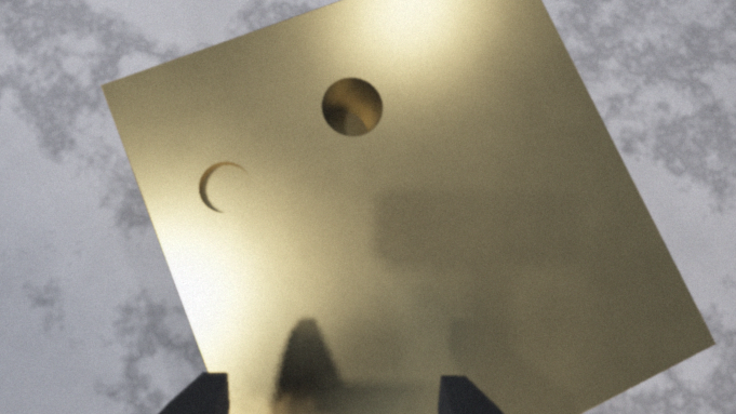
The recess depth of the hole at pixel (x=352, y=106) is 0.047 m.
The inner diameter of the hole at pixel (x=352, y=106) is 0.025 m.
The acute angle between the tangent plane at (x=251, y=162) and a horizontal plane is 0°.
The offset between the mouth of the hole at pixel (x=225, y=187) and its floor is 0.007 m.
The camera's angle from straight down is 10°.
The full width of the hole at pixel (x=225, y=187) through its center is 0.020 m.
